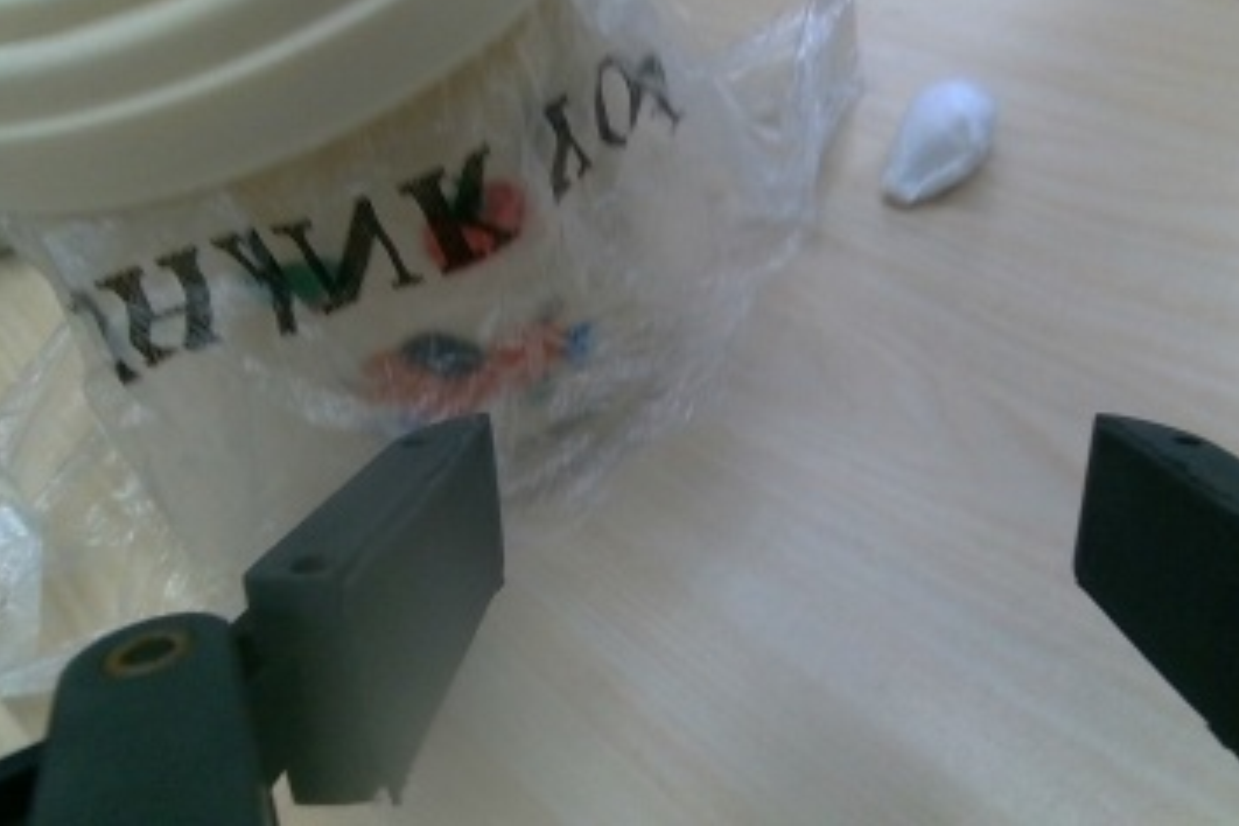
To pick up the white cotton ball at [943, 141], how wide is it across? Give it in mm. About 30 millimeters, judging by the image.
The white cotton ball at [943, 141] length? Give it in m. Maybe 0.044 meters.
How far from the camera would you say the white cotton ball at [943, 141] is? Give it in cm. 25.2 centimeters.
